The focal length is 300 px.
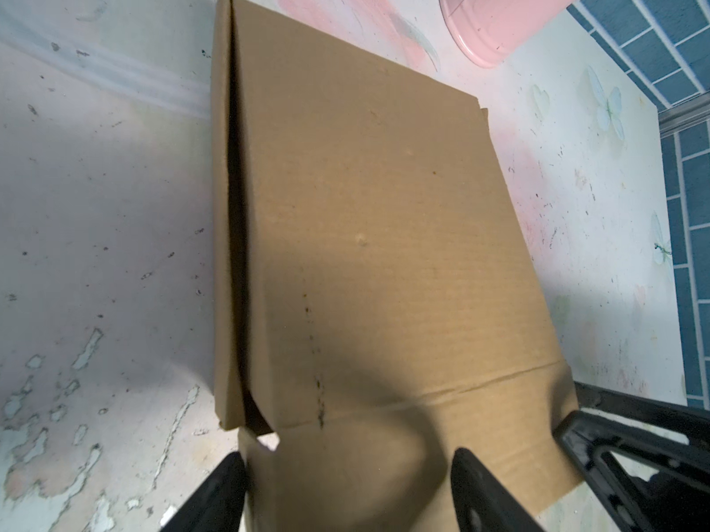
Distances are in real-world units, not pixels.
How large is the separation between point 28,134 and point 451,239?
7.26 inches

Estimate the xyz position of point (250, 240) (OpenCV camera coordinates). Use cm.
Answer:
(-3.5, -0.7, 9.9)

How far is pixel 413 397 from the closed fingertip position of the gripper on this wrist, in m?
0.030

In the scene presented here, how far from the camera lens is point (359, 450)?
0.083 meters

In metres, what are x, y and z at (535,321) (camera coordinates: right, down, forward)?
(0.088, 0.026, 0.147)

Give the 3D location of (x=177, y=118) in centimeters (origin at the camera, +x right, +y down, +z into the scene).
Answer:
(-9.1, -7.0, 15.7)

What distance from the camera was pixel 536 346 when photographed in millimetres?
141

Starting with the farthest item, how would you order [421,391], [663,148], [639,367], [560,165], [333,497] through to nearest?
[663,148]
[639,367]
[560,165]
[421,391]
[333,497]

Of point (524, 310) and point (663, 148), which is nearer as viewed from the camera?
point (524, 310)

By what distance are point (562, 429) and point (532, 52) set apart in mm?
396

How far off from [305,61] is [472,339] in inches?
5.05

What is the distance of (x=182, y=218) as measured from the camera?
149mm

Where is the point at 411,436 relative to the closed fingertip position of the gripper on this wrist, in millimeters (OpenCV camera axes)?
(21, -7, 3)

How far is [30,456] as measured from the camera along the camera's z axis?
0.351 feet

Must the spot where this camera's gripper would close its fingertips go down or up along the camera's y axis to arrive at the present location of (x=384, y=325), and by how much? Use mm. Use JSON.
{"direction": "up", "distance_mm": 38}

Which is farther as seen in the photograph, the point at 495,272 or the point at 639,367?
the point at 639,367

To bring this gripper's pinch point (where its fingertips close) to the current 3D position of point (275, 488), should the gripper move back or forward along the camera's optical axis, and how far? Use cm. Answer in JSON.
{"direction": "back", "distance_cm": 1.9}

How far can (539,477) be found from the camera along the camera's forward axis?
116 millimetres

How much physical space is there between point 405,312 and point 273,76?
0.098 m

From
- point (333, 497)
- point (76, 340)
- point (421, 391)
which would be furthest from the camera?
point (76, 340)

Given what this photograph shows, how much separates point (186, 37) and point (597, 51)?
0.563m

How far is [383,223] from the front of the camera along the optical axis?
0.120 m

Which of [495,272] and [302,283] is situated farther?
[495,272]

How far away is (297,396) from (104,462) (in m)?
0.106

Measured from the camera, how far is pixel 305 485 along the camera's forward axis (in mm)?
74

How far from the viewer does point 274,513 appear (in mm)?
70

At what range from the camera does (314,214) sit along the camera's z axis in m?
0.106
